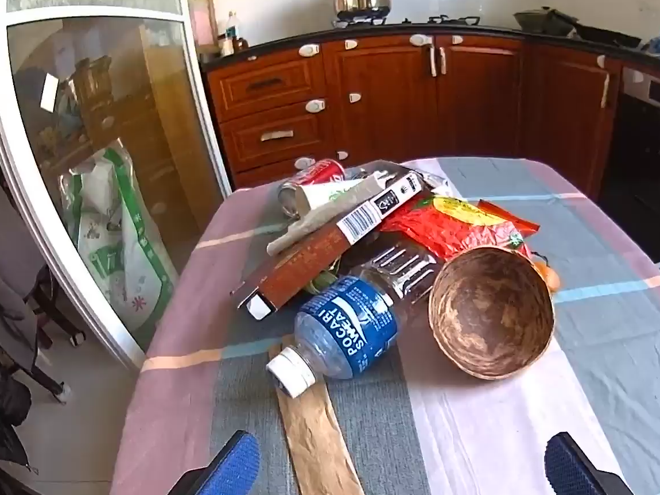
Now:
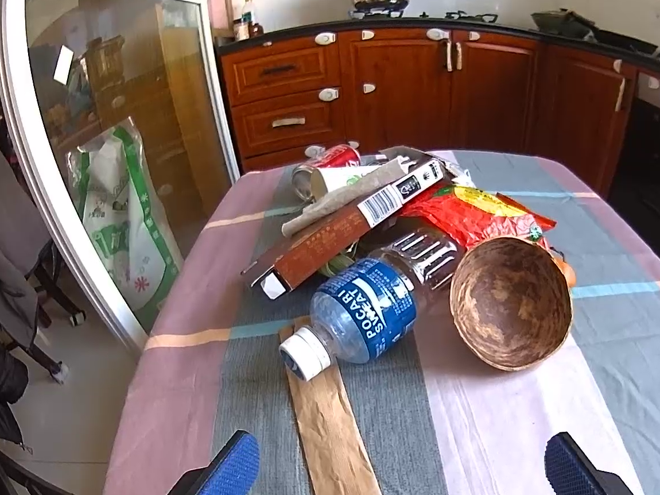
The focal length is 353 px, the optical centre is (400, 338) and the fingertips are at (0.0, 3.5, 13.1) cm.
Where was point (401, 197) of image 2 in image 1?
[379, 213]
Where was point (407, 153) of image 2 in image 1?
[385, 167]
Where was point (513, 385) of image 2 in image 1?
[497, 393]
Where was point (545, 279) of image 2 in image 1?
[527, 286]
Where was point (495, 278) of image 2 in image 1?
[476, 288]
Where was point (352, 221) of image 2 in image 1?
[332, 239]
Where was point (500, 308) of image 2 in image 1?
[483, 317]
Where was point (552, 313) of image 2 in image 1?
[535, 319]
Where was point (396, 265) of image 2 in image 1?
[375, 281]
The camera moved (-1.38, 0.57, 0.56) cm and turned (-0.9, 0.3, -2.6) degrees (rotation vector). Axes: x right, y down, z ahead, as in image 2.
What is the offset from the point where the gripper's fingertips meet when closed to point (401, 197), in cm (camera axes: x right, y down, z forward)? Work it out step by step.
In image 1: (379, 213)
Lens distortion: small
Without the rotation = (379, 213) rotated by (0.9, -0.3, 2.6) degrees = (383, 206)
Disparity in x = 383 - 401 = -18 px
Pixels from centre = 383 - 400 = -17 px
Depth = (focal length * move right - pixels from centre * move ahead) / disparity = (353 * (-1.38) - (-17) * 0.56) / (-18) = (-487.14 - (-9.52)) / (-18) = -477.62 / (-18) = 26.5 cm
Right of the camera ≈ 0.1 cm
Down from the camera ≈ -11.2 cm
From the fingertips = (right, down, depth) - fingertips = (0.1, -11.2, 26.5) - (0.0, 3.5, 13.1) = (0.1, -14.7, 13.4) cm
Is that point where the fingertips would close? no
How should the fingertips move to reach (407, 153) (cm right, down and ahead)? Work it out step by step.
In image 1: (385, 167)
Lens distortion: too large to triangulate
Depth by eye ≈ 29.8 cm
Right of the camera ≈ 0.6 cm
Down from the camera ≈ -17.4 cm
From the fingertips = (right, down, depth) - fingertips = (0.6, -17.4, 29.8) - (0.0, 3.5, 13.1) = (0.6, -20.9, 16.7) cm
Is that point where the fingertips would close? no
